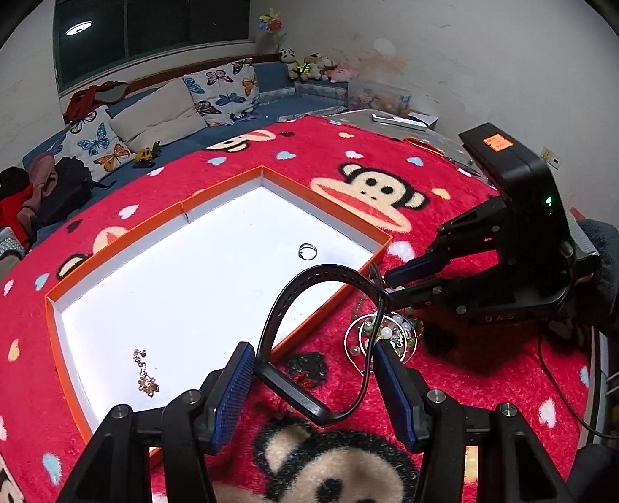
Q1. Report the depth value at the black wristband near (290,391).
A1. approximately 10.3 centimetres

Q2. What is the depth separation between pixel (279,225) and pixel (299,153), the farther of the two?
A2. approximately 13.5 centimetres

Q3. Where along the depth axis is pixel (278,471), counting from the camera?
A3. approximately 11.8 centimetres

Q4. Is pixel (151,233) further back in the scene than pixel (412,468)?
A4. yes

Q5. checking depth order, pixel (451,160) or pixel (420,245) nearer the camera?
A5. pixel (420,245)

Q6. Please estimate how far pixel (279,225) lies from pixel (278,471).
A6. approximately 23.3 centimetres

